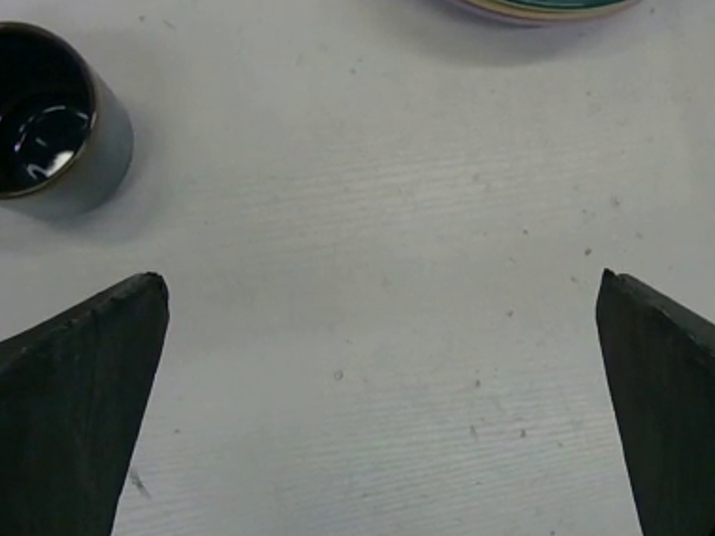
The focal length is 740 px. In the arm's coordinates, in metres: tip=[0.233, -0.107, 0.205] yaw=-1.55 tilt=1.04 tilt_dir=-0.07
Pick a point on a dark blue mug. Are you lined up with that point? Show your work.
Dark blue mug: pixel (12, 119)
Going straight down, the gripper lands at: (327, 341)
Offset right in the image ≈ -0.137 m
Offset up in the image ≈ 0.092 m
Image right, in the arm's axes = (cos(yaw), sin(yaw)) = (cos(-1.55), sin(-1.55)) = (0.021, -1.000)
Image up, in the arm's axes = (-sin(yaw), cos(yaw)) = (1.000, 0.021)
Move = offset right · image right + offset up · image up = -0.137 · (0.021, -1.000) + 0.092 · (1.000, 0.021) = (0.089, 0.139) m
New position = tip + move = (0.233, -0.107) + (0.089, 0.139) = (0.322, 0.032) m
Distance to move = √(0.089² + 0.139²) = 0.165 m
Lined up (within 0.02 m)? 0.165 ≥ 0.02, so no
